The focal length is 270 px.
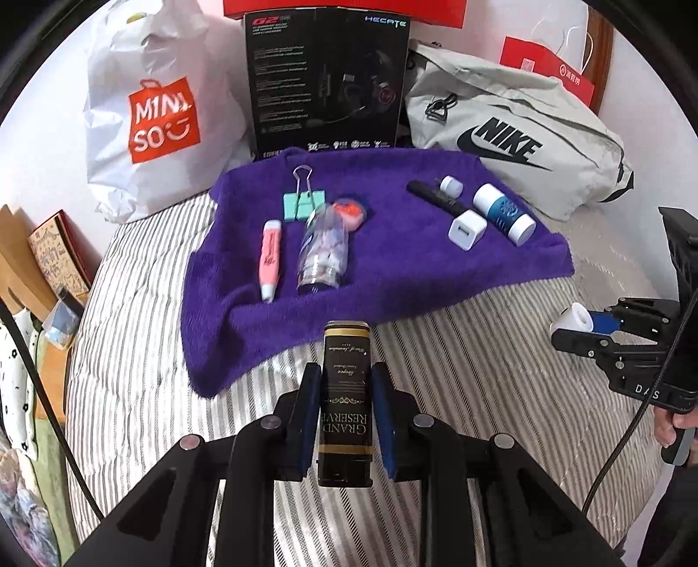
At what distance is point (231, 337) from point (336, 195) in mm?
201

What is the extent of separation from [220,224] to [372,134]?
0.885 ft

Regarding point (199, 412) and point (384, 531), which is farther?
point (199, 412)

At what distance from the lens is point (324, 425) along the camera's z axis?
0.107 metres

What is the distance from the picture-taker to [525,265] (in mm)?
204

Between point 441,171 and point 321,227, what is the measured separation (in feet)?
0.752

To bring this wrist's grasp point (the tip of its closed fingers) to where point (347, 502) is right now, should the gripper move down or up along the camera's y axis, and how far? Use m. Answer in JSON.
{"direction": "down", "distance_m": 0.084}

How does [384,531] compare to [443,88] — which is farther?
[443,88]

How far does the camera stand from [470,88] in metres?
0.264

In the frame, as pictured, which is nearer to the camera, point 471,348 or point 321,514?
point 321,514

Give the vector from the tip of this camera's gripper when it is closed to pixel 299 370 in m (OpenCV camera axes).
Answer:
(-0.031, 0.011, 0.045)

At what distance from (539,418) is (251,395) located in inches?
8.40

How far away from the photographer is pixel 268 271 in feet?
0.670

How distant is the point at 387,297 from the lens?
177 millimetres

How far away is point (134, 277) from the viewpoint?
0.220 m

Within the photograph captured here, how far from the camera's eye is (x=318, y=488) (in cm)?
13.2

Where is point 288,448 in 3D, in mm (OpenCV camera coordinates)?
(-17, 44, 71)

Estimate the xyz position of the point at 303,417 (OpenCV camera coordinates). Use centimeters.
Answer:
(-1.4, 3.8, 8.3)

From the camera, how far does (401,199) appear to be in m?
0.285

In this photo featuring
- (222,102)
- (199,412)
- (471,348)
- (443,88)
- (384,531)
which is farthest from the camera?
(443,88)

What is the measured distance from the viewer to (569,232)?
0.966ft

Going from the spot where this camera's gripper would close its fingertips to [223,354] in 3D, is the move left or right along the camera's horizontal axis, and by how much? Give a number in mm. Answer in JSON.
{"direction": "left", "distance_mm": 77}

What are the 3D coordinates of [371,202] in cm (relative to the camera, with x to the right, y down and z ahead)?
(2.8, -11.0, 27.9)

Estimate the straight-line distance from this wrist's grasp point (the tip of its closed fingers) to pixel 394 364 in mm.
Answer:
61

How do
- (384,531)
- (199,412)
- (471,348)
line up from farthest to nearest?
1. (471,348)
2. (199,412)
3. (384,531)

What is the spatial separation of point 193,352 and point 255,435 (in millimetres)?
92

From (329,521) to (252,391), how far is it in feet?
0.327
